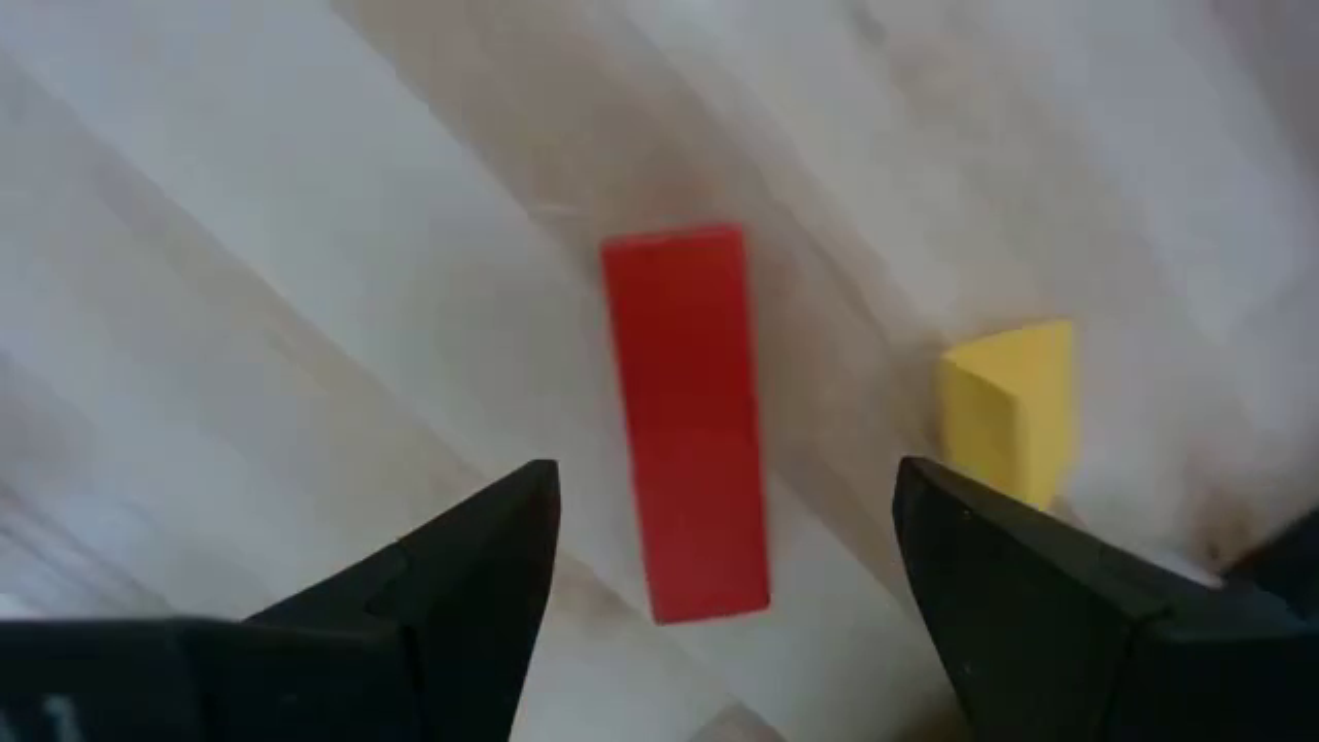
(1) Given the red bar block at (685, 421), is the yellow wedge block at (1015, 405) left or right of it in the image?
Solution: right
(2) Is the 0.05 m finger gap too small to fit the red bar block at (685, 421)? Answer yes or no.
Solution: No
